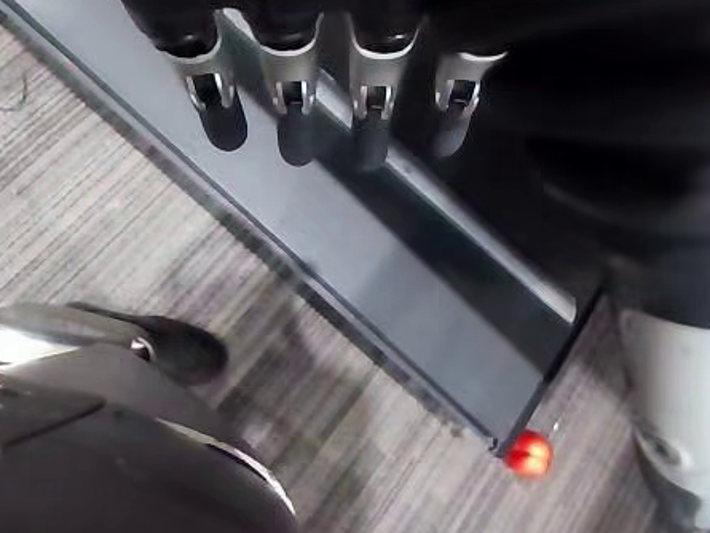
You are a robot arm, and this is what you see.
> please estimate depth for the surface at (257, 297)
56.6 cm or so.
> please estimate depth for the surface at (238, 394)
54.5 cm or so.
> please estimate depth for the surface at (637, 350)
11.0 cm or so.
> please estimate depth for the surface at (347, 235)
46.1 cm or so.
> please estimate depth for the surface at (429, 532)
57.7 cm or so.
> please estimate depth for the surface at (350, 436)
57.1 cm or so.
